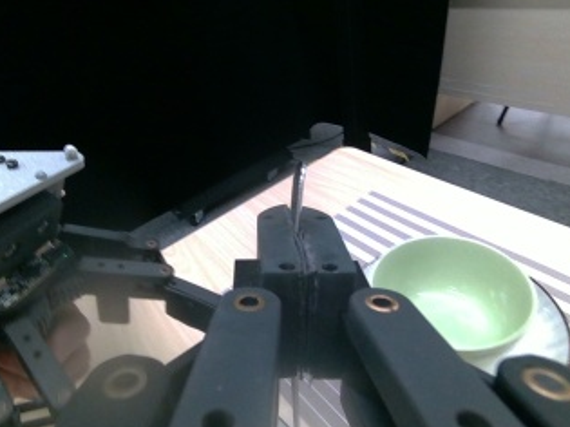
point [451, 192] vs point [8, 279] closest:
point [8, 279]
estimated depth of point [313, 125]:
183 cm
point [308, 107] distance from viewpoint:
173 cm
nearer of point [536, 149] and point [243, 380]:
point [243, 380]
point [534, 189] camera depth:
152 cm
